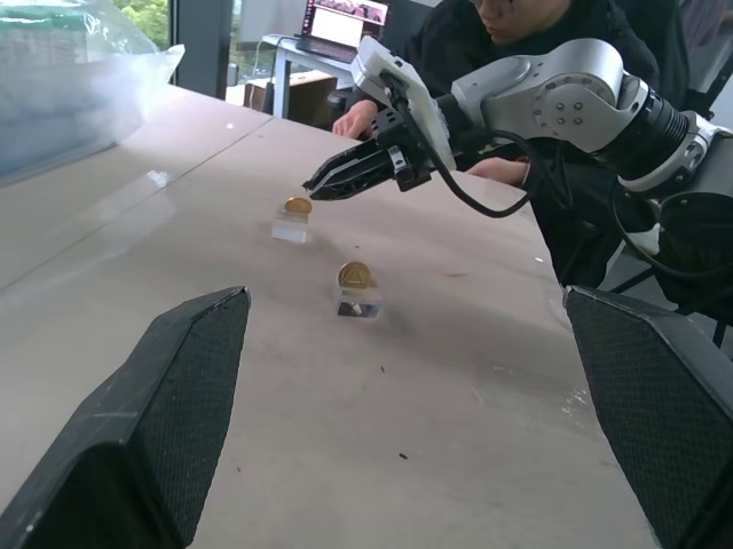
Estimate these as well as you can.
Q1. What depth would a depth sensor at the camera report for the spot at <29, 382> (millimeters)?
A1. 207 millimeters

Q2. What is the true 3D distance from the spot at <269, 422> to the spot at <433, 360> (millimeters)?
A2. 114 millimeters

Q3. How far into the scene is the spot at <651, 460>, counting from the camera (millimeters)?
A3. 72 millimeters

